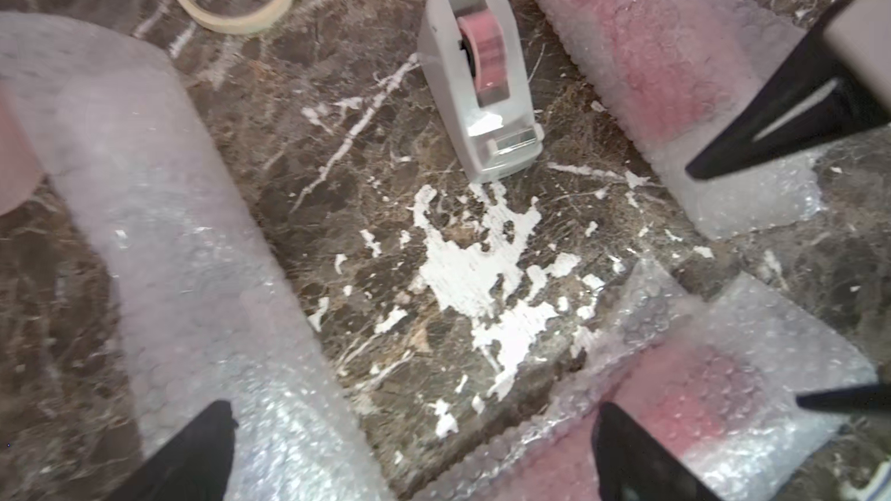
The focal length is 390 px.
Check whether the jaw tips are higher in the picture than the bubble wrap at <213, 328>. No.
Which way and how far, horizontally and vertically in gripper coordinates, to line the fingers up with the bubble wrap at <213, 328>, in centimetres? Move the gripper 10.3cm to the left and 5.9cm down.
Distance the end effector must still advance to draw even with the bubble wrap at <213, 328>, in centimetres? 9.1cm ahead.
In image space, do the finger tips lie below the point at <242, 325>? Yes.
